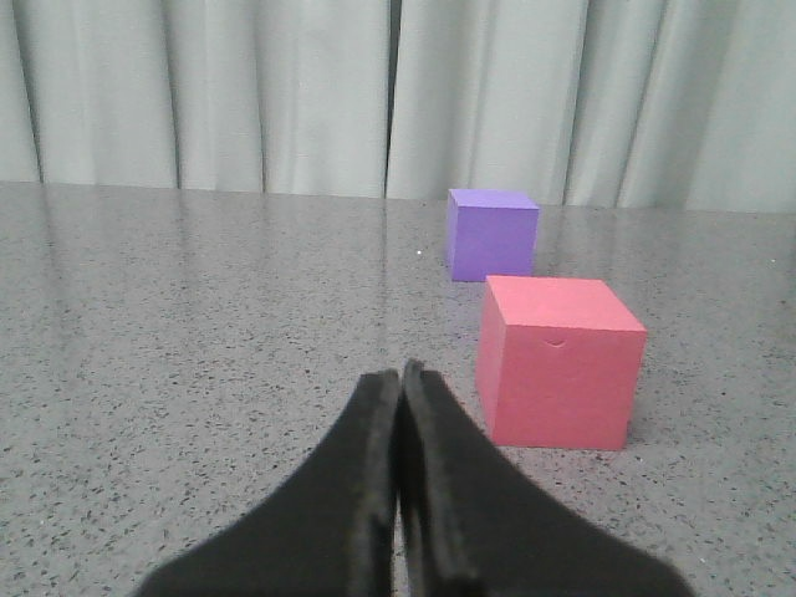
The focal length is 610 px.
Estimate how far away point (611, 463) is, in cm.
26.7
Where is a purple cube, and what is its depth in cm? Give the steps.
Location: (490, 223)
Edges: (448, 234), (535, 236)
Size in the image = √((535 - 448)² + (236 - 234)²) = 87 px
True size ≈ 6.6 cm
Depth = focal length · true size / size in the image = 610 · 6.6 / 87 = 46.3 cm
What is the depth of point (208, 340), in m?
0.36
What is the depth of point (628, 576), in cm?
5.9
